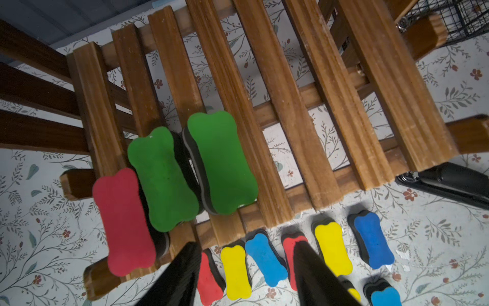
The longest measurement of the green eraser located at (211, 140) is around 7 centimetres.
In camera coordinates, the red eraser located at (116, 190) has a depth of 13 centimetres.
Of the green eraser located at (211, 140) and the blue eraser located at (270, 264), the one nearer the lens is the green eraser.
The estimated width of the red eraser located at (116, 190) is 3 centimetres.
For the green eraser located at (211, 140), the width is 4 centimetres.
